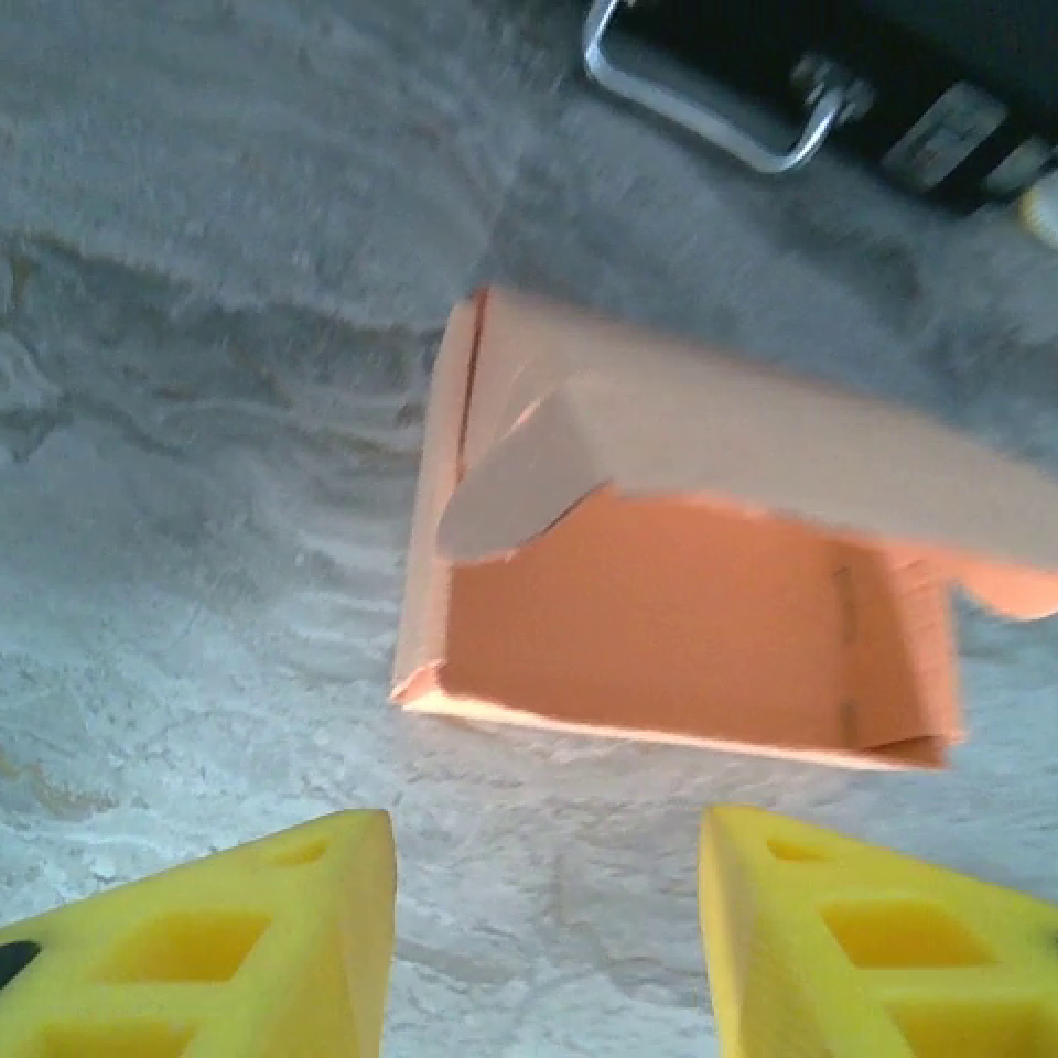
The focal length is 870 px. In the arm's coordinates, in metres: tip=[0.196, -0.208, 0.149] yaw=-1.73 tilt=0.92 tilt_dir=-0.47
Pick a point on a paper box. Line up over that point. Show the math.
Paper box: pixel (697, 618)
Spot straight below the gripper: (333, 883)
Gap right in the image ~ 0.101 m
Gap up in the image ~ 0.077 m
Image right, in the arm's axes = (cos(yaw), sin(yaw)) = (cos(-1.73), sin(-1.73)) = (-0.159, -0.987)
Image up, in the arm's axes = (-sin(yaw), cos(yaw)) = (0.987, -0.159)
Move = gap right * image right + gap up * image up = 0.101 * (-0.159, -0.987) + 0.077 * (0.987, -0.159) = (0.060, -0.112) m
New position = tip + move = (0.196, -0.208) + (0.060, -0.112) = (0.256, -0.320) m
Distance to move = sqrt(0.060**2 + (-0.112)**2) = 0.127 m
Lined up before moving (within 0.02 m)? 0.127 >= 0.02, so no
